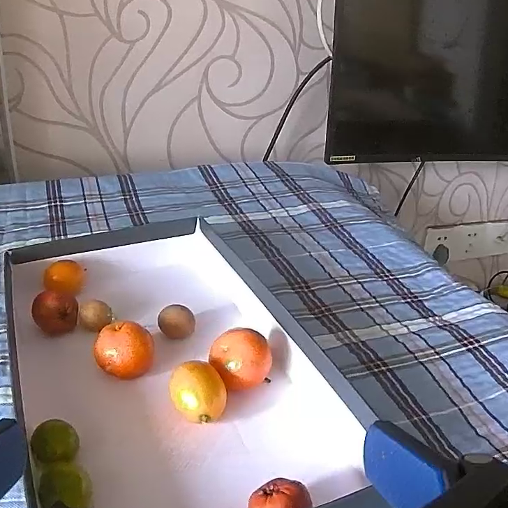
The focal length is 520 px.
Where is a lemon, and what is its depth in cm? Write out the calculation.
Position in the image: (198, 391)
Endpoints: (197, 361), (197, 423)
Span in pixels = 423 - 361 = 62 px
Actual span: about 3.6 cm
Depth = focal length * actual span / span in pixels = 520 * 3.6 / 62 = 30.2 cm
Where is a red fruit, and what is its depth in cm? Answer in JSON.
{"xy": [280, 502], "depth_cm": 22.6}
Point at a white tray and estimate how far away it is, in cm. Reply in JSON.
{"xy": [310, 347], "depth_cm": 31.7}
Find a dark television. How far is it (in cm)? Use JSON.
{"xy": [495, 12], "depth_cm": 66.0}
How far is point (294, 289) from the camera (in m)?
0.45
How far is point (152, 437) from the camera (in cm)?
30.2
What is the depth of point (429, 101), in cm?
73.3
